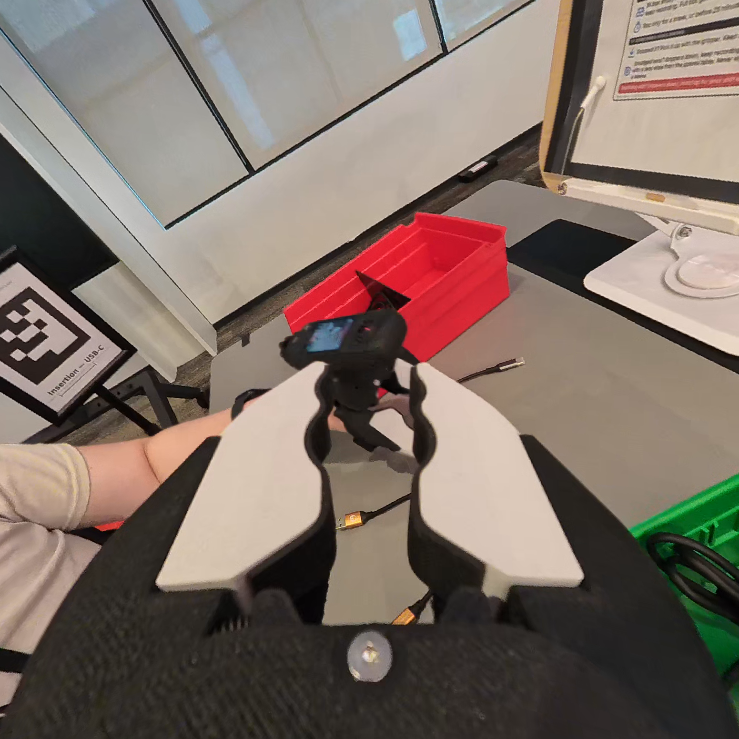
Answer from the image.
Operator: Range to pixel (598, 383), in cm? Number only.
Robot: 39.3
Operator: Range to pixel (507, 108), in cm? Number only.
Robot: 295.3
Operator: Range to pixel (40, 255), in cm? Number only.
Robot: 128.8
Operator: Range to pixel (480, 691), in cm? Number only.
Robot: 4.5
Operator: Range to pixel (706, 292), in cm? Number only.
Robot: 40.3
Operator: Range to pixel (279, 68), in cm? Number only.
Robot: 250.3
